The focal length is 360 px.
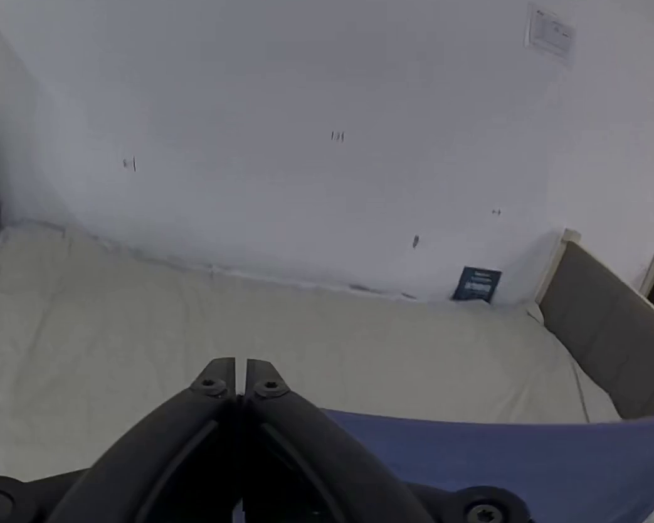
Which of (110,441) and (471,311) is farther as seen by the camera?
(471,311)

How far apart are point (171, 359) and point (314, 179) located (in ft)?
2.165

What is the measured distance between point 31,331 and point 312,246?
85.5 centimetres

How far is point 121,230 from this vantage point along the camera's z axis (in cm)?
109.3

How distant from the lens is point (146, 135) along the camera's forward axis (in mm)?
952

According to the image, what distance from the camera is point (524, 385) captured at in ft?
2.887

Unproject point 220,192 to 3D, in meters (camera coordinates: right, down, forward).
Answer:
(-0.330, -0.212, 1.062)

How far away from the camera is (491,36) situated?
35.38 inches

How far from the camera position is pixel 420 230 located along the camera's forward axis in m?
1.178

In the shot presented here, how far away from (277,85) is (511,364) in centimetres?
105.8

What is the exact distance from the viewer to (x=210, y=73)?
0.888 metres

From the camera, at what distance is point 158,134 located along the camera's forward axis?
0.956 meters

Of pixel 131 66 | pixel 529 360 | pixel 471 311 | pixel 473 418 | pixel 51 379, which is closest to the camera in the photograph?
pixel 51 379

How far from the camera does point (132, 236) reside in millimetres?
1106

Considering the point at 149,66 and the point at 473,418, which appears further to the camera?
the point at 149,66

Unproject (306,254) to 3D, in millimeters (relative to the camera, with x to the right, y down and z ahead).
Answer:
(-65, -23, 1182)

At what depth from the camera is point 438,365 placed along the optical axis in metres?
0.922

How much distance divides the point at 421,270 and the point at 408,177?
0.340 meters

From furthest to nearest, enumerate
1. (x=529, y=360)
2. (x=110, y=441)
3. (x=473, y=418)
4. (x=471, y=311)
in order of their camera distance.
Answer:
(x=471, y=311)
(x=529, y=360)
(x=473, y=418)
(x=110, y=441)

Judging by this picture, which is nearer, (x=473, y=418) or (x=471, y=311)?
(x=473, y=418)

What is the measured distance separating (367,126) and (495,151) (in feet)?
1.473

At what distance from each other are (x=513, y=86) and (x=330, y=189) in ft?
2.288

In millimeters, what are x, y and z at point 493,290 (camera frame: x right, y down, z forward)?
(648, 126, 1321)
